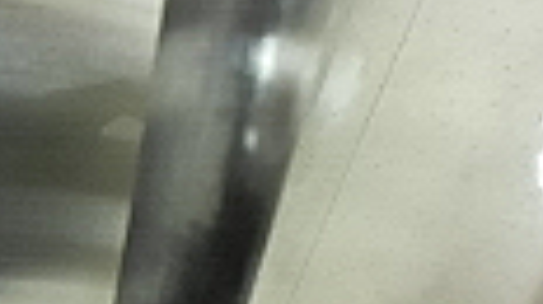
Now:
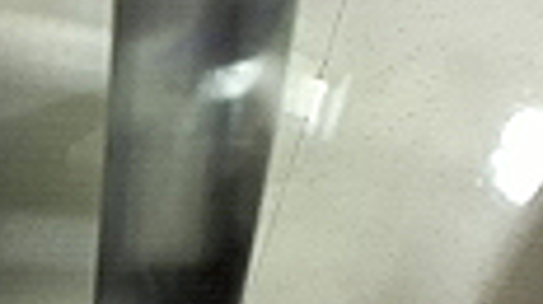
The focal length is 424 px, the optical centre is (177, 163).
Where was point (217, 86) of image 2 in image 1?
moved
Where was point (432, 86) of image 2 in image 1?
[519, 71]
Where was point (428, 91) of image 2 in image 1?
[513, 76]
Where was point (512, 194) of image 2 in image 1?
out of view
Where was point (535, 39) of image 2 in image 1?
out of view
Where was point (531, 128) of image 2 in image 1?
out of view
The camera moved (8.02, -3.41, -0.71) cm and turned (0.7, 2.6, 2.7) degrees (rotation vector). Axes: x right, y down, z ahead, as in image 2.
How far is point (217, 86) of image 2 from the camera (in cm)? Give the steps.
Same point in image 1: it moved, so can't triangulate
Depth ≈ 7.1 cm
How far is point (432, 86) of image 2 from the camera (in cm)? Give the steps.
Same point in image 1: (519, 71)
Lens distortion: small
Corrected for the turn = (519, 71) rotated by (-0.7, -2.6, -2.7) degrees = (483, 64)
Parallax in x = 483 - 432 = 51 px
Pixels from centre = 483 - 177 = 306 px
Depth = (focal length * move right - pixels from centre * move ahead) / parallax = (424 * 8.02 - 306 * (-0.71)) / 51 = (3400.48 - (-217.26)) / 51 = 3617.74 / 51 = 70.9 cm
